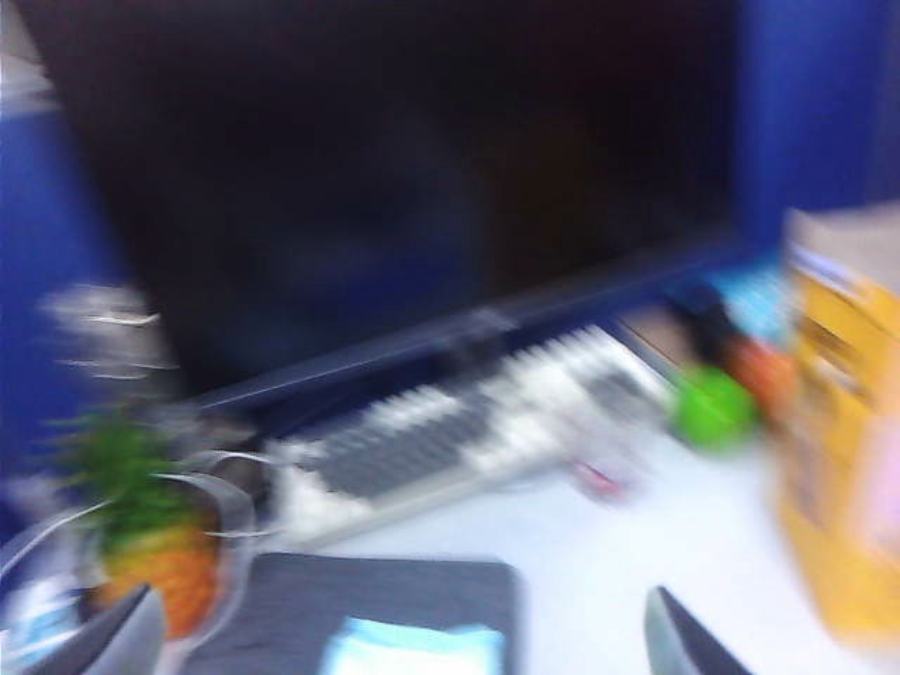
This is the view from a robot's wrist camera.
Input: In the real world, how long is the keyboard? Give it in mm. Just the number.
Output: 454
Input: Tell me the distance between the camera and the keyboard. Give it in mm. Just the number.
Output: 705
